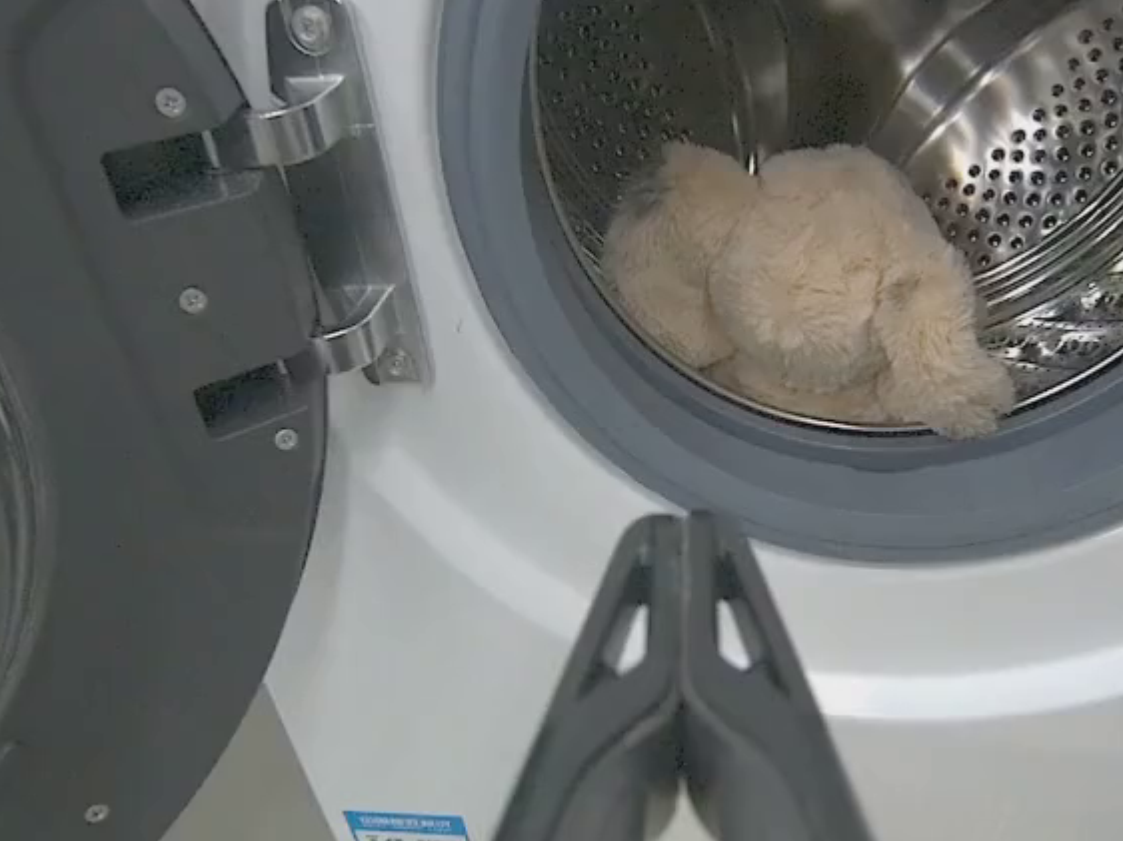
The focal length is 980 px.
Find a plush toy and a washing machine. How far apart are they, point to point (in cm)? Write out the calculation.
Plush toy: pixel (790, 274), depth: about 45.0 cm
Washing machine: pixel (60, 390), depth: about 28.2 cm
Gap in the image plane: about 23.5 cm
Depth gap = 45.0 - 28.2 = 16.8 cm
Total distance = sqrt(gap in the image plane^2 + depth gap^2) = sqrt(23.5^2 + 16.8^2) = 28.9 cm
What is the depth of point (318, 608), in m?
0.445
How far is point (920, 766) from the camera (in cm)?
47.6
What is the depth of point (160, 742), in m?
0.351
